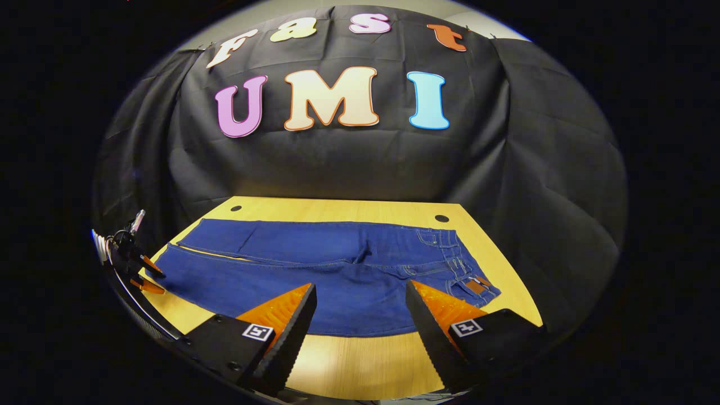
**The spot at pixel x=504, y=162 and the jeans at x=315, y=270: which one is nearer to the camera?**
The jeans at x=315, y=270 is nearer the lens.

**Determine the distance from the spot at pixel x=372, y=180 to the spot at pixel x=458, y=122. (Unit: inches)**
That's roughly 19.2 in.

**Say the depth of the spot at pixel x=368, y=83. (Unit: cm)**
Close to 54.7 cm.

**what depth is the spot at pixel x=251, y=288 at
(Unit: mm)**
It's 305 mm away.

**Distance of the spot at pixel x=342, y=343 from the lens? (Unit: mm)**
About 218 mm from the camera.

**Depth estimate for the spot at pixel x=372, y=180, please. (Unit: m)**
Approximately 0.744 m.

